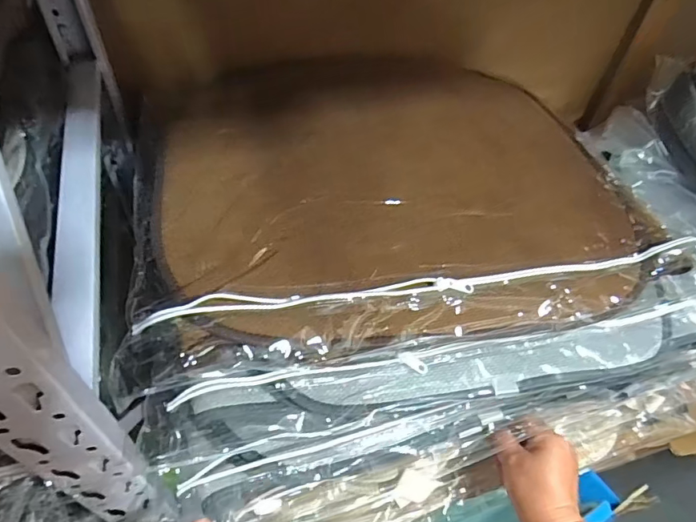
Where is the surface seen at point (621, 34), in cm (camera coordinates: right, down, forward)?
(50.9, -42.0, 89.8)

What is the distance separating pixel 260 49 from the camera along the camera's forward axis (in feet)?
2.445

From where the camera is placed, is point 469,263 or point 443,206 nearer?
point 469,263

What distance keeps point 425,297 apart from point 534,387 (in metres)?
0.128

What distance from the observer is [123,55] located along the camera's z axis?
2.173 ft

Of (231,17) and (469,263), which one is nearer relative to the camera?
(469,263)

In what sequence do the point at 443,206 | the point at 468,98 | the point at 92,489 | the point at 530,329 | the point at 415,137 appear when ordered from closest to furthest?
1. the point at 92,489
2. the point at 530,329
3. the point at 443,206
4. the point at 415,137
5. the point at 468,98

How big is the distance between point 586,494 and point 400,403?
624 millimetres

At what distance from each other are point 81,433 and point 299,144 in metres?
0.339

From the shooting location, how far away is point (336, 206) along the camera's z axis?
0.465 meters

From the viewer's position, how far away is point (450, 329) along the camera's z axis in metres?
0.404

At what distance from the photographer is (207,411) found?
1.253 ft

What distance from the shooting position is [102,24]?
631 mm

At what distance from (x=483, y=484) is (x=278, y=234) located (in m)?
0.312

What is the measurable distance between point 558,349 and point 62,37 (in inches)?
24.98

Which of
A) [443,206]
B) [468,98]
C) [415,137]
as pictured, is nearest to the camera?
[443,206]

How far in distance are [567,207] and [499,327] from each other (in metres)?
0.189

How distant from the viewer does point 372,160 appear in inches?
20.16

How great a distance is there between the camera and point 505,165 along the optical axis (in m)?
0.551

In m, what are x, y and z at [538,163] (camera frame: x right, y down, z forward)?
(0.220, -0.112, 0.559)

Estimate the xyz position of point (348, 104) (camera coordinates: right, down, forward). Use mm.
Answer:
(1, -192, 603)

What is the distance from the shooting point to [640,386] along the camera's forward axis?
0.475m

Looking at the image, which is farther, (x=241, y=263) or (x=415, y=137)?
(x=415, y=137)
